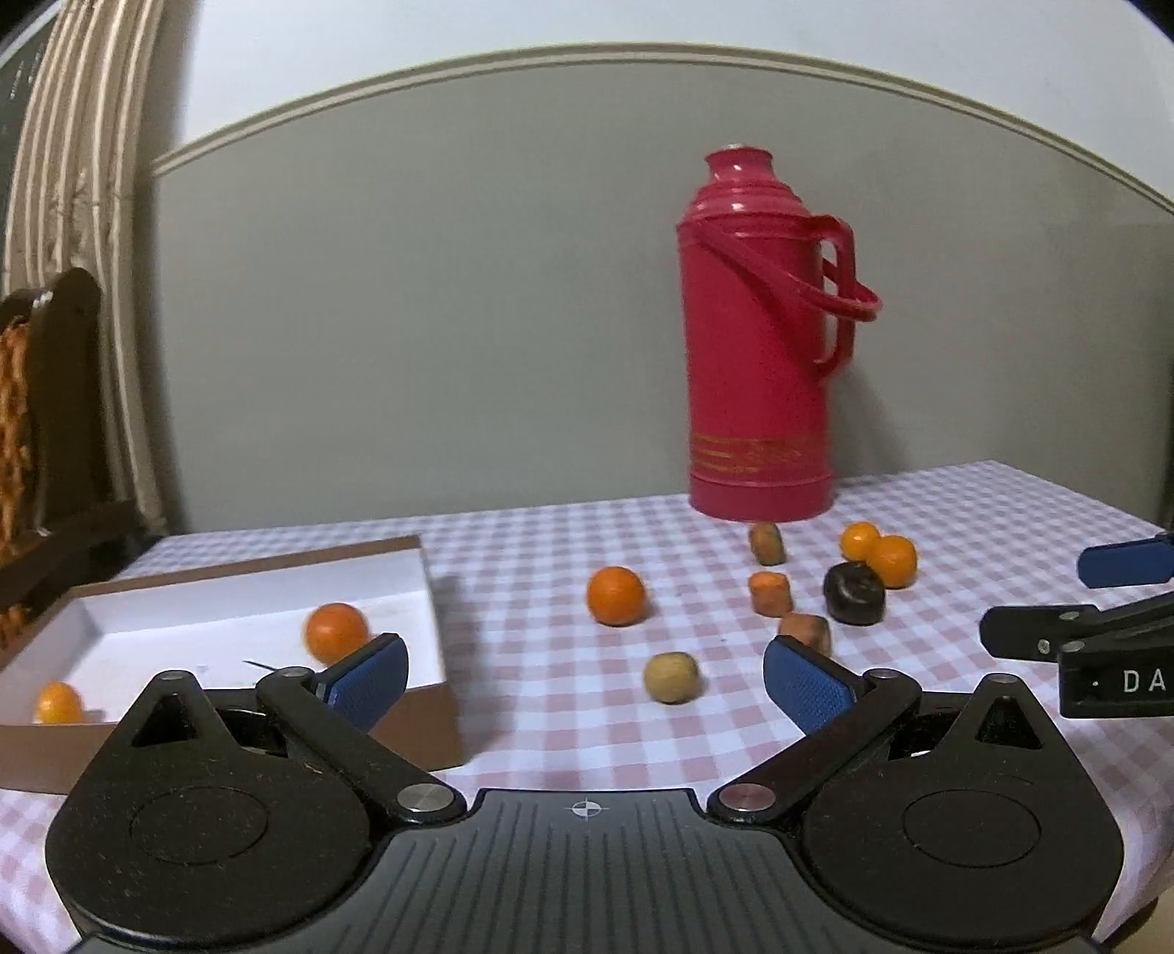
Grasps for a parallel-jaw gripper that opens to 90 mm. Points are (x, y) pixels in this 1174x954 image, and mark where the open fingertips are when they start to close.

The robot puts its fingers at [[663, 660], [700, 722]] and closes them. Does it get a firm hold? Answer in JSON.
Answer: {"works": true}

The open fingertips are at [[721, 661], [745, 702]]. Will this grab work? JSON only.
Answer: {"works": false, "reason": "misses"}

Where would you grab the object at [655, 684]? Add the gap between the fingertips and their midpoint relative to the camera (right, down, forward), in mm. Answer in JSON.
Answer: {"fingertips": [[598, 699], [741, 680]], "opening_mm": 74, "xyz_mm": [43, 94, 262]}

